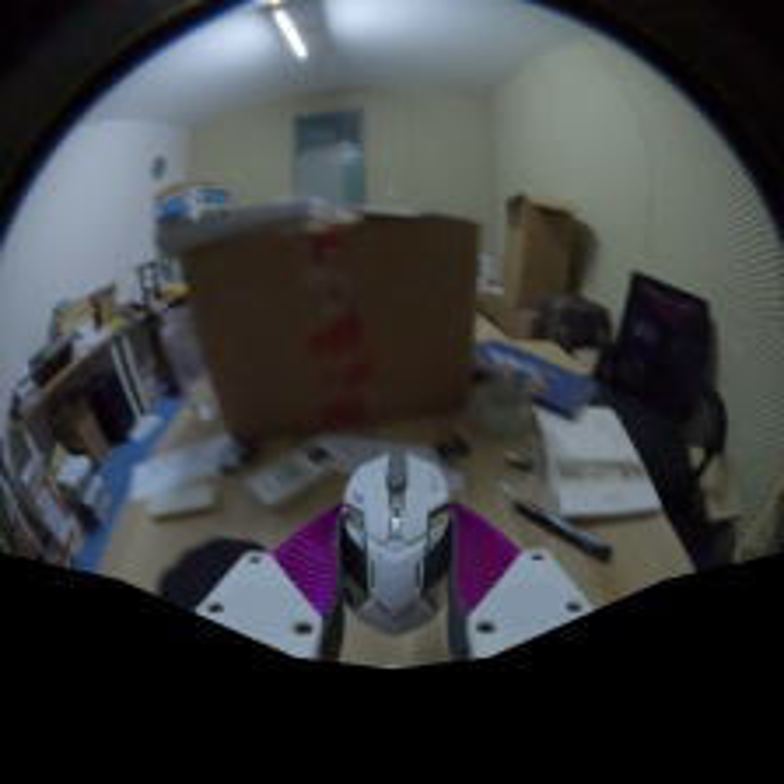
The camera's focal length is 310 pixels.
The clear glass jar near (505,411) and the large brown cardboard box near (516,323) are 70.5 inches apart.
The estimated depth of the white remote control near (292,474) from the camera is 15.1 inches.
